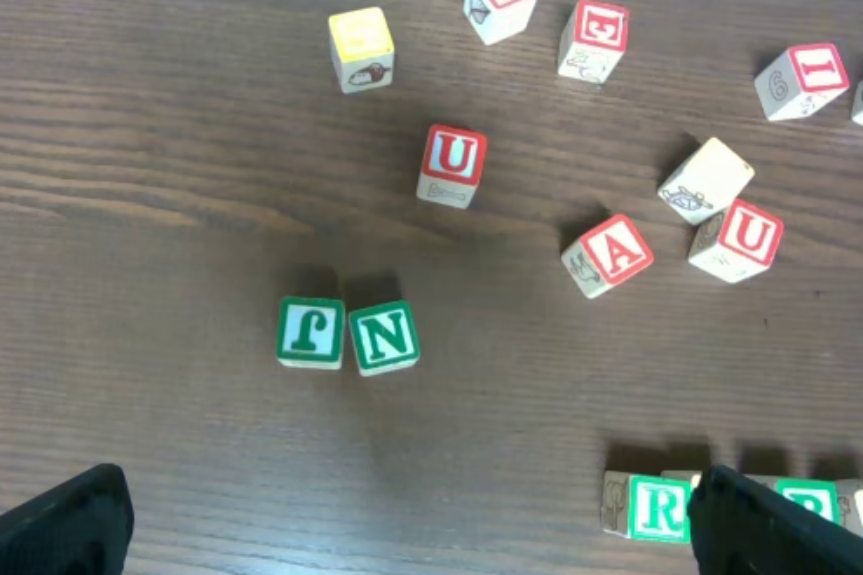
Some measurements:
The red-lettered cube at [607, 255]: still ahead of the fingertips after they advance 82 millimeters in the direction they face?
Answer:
yes
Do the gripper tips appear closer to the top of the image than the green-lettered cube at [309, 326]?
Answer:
no
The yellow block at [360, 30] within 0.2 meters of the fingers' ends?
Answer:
no
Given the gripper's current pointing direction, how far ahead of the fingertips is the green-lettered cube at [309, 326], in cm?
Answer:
about 16.3 centimeters
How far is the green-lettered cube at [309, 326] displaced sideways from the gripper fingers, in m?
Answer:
left 0.044 meters
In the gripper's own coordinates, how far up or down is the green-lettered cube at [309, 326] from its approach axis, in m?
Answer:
down 0.057 meters
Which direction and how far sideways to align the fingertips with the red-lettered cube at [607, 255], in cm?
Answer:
right 10.3 centimeters
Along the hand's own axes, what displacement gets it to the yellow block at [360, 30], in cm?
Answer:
left 2.4 centimeters, up 6.8 centimeters, forward 26.5 centimeters
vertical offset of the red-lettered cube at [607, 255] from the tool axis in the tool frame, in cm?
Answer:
down 3.4 centimeters
